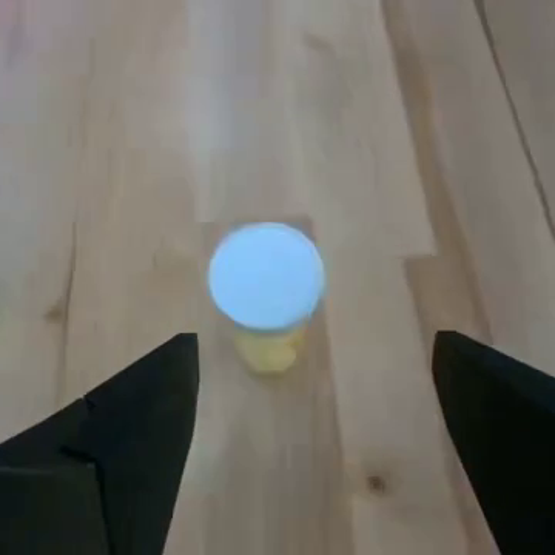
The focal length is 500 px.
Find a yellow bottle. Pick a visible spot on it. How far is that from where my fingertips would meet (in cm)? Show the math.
Where the fingertips would meet: pixel (328, 359), depth ≈ 10.9 cm
Yellow bottle: pixel (265, 289), depth ≈ 11.2 cm
Forward = object depth − fingertip depth = 11.2 − 10.9 = 0.3 cm
Right of the fingertips ≈ -1.4 cm
Down from the fingertips ≈ -1.5 cm
Straight-line distance = √(forward² + right² + down²) = √(0.3² + (-1.4)² + (-1.5)²) = 2.1 cm
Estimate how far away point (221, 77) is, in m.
0.21
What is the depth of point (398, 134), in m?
0.20
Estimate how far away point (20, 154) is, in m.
0.20
